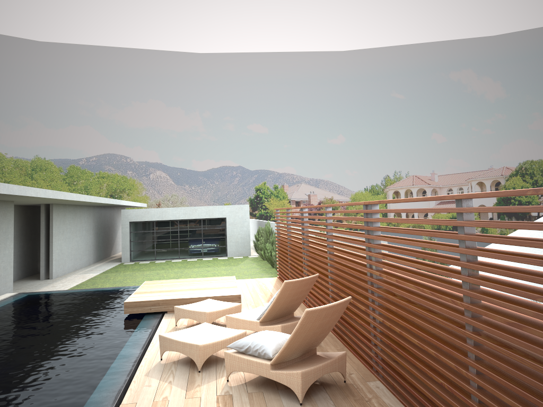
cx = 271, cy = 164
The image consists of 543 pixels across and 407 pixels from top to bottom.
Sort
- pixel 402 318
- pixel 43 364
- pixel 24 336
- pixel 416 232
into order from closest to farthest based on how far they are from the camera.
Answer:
1. pixel 416 232
2. pixel 402 318
3. pixel 43 364
4. pixel 24 336

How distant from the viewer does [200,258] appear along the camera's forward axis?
2503cm

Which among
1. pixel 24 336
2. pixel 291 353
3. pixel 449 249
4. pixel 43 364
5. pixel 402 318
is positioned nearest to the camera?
pixel 449 249

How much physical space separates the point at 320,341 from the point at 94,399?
87.0 inches

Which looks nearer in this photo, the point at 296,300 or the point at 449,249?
the point at 449,249

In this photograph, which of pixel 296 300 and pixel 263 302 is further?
pixel 263 302

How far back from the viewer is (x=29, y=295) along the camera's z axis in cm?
1067

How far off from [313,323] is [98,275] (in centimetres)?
1720

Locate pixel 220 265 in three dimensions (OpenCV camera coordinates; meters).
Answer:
(-2.32, 4.59, 21.28)

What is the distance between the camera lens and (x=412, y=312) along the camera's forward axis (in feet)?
12.7

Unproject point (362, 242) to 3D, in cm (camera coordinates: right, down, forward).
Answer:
(96, 83, 491)

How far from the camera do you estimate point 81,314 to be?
8.34 m

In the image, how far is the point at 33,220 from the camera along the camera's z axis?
20.5 m

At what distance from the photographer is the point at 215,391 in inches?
175

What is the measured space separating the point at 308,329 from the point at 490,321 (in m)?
1.81

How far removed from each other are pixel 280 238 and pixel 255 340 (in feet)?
21.1

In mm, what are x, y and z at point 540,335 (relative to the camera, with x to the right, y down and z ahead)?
(1293, 826, 2256)

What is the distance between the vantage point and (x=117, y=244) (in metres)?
30.9

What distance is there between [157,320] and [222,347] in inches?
109

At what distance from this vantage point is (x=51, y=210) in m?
18.8

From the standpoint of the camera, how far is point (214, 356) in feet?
18.2

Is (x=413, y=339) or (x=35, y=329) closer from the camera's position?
(x=413, y=339)

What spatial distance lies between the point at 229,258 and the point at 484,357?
2215cm
